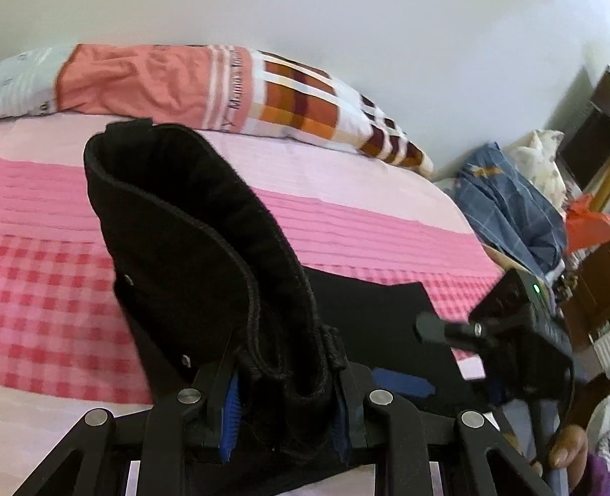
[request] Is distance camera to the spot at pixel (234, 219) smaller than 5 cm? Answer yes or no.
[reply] No.
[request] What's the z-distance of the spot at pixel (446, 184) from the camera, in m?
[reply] ~1.009 m.
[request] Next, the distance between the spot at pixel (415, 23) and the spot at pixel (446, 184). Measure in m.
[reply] ~0.583 m.
